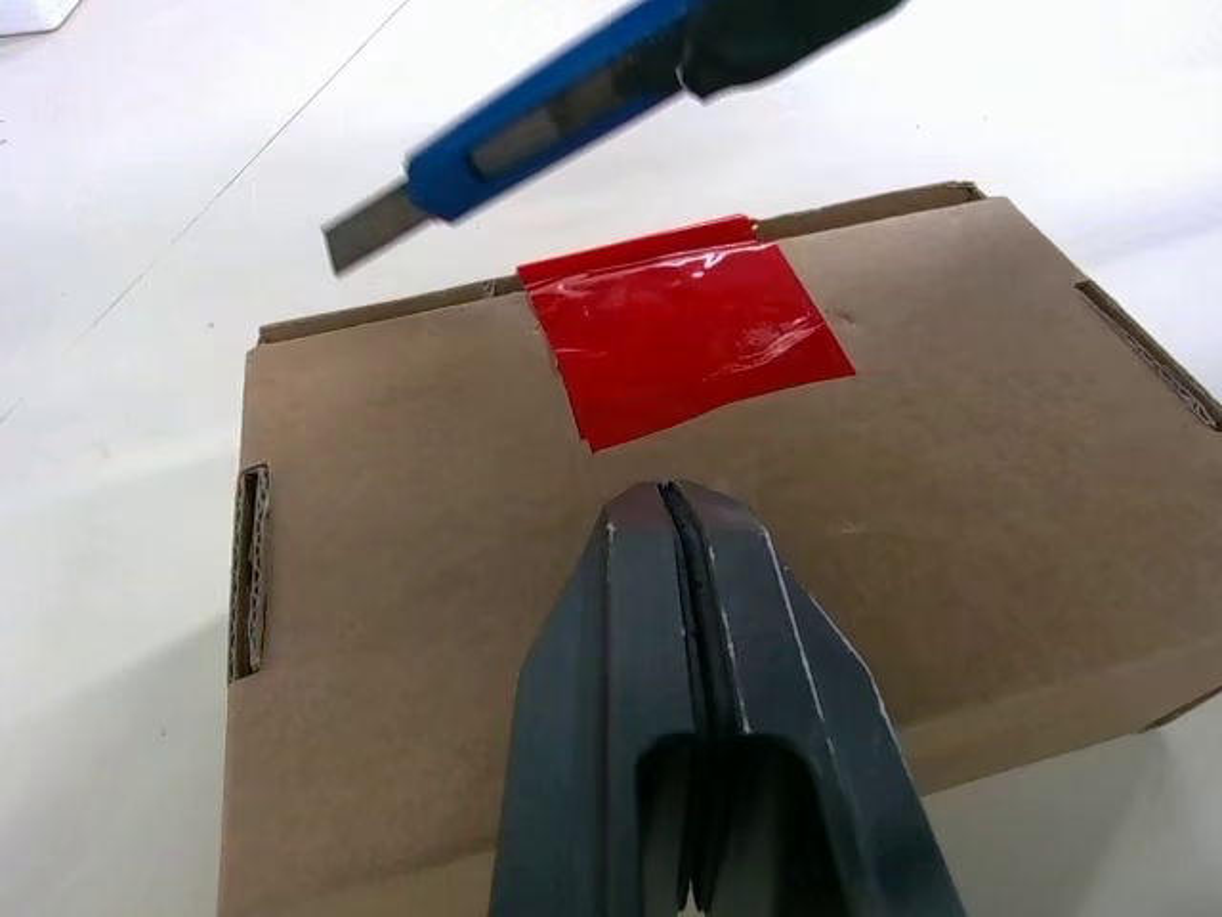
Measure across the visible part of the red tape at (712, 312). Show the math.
Physical span ~ 5.0 cm
Opposite edges: (556, 359), (801, 286)
Span in pixels = sqrt((801 - 556)**2 + (359 - 286)**2) = 256 px
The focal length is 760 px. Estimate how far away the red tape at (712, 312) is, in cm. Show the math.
Distance from the camera = focal length * physical span / span in pixels = 760 * 5.0 / 256 = 14.8 cm
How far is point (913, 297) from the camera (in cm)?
13.9
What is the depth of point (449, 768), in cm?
8.8
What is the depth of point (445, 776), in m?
0.088
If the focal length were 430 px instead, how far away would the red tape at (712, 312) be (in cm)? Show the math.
Distance from the camera = focal length * physical span / span in pixels = 430 * 5.0 / 256 = 8.4 cm
